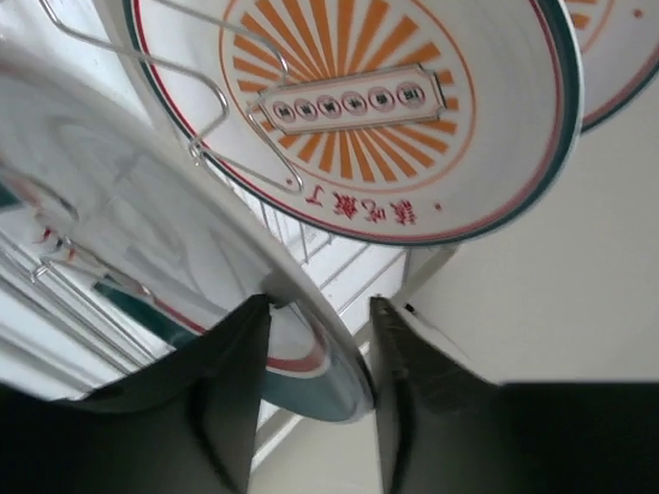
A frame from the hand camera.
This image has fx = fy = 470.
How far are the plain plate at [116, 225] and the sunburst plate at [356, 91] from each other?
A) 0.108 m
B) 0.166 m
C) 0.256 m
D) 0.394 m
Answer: A
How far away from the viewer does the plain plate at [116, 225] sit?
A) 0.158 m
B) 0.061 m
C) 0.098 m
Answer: A
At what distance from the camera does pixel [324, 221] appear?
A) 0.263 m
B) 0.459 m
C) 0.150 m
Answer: A
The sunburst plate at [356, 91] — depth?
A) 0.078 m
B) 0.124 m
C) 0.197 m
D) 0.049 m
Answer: C
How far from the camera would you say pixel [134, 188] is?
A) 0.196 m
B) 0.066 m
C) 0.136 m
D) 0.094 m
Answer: C
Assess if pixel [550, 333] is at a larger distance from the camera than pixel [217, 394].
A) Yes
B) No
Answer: A
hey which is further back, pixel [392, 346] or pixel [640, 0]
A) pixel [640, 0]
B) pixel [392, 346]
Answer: A
